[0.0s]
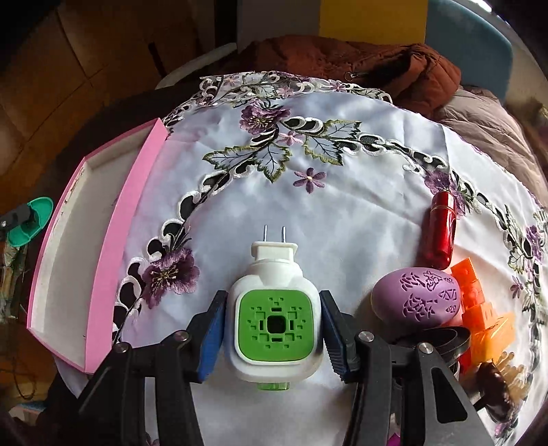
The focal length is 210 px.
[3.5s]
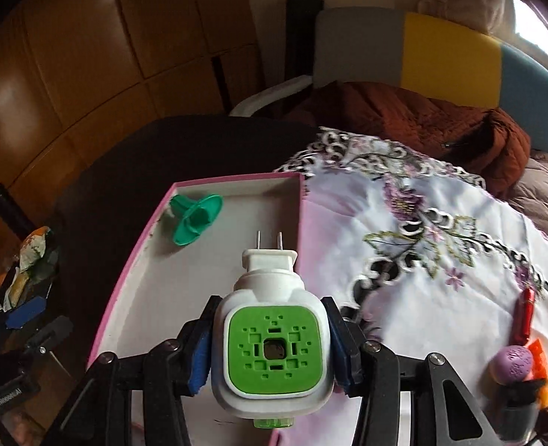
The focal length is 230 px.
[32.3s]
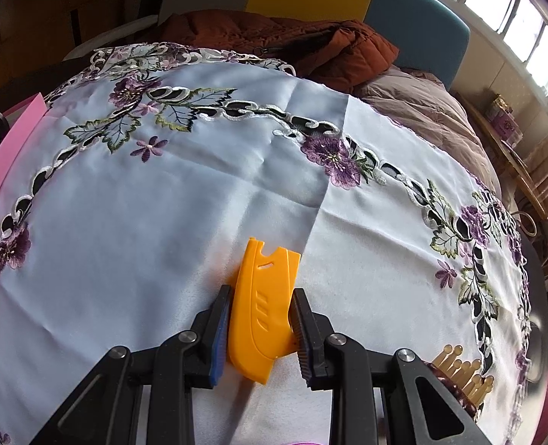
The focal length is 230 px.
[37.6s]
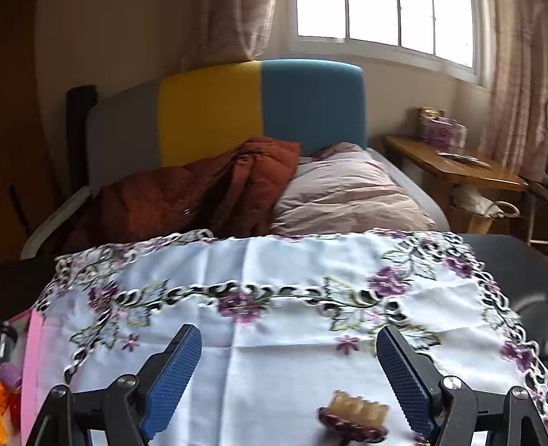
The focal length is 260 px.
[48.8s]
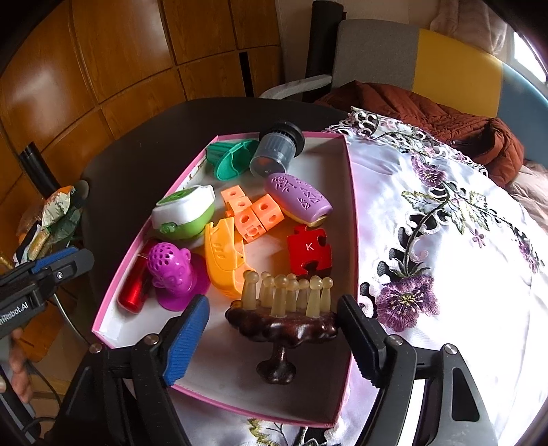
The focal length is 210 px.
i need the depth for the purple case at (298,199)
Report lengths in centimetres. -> 17.7 centimeters.
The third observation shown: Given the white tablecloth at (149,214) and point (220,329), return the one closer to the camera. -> Point (220,329).
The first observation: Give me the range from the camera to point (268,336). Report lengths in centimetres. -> 8.8 centimeters.
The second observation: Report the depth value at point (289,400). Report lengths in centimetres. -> 6.5 centimeters.
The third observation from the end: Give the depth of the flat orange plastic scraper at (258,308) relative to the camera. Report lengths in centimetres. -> 9.7 centimeters.
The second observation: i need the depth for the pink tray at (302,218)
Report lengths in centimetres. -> 22.4 centimeters.
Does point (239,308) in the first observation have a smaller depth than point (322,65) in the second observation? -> Yes.
